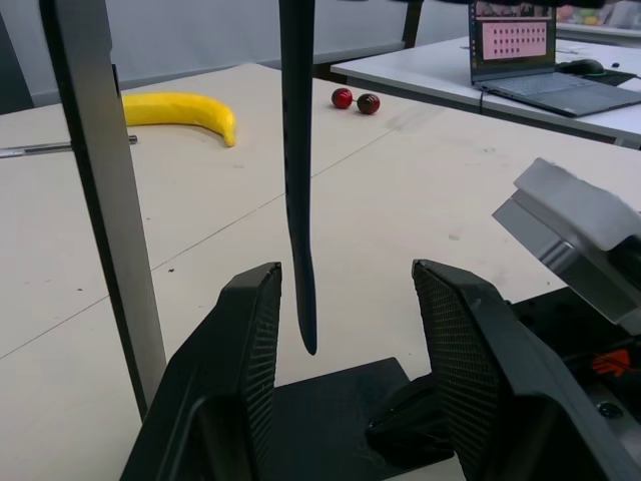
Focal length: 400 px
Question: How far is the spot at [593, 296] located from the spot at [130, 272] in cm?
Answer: 12.5 cm

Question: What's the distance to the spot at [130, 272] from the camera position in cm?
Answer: 8.2 cm

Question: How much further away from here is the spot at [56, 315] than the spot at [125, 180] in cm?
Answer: 14.1 cm

